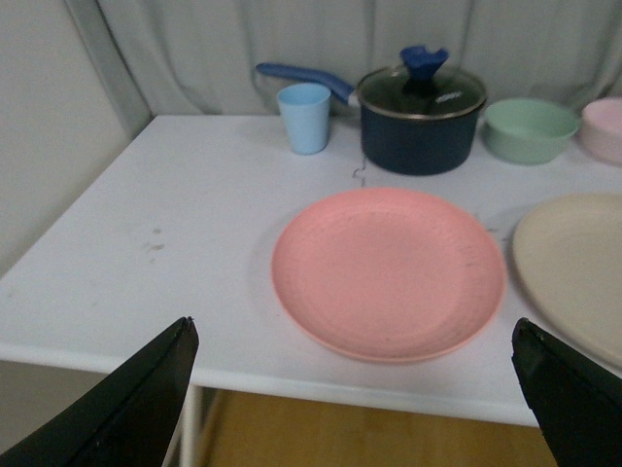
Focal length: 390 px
Poking the beige plate seen at (569, 238) so it moves away from the image's vertical centre line: right or left side?
left

Which side edge of the frame is the beige plate seen at (569, 238) farthest from: left or right?
left

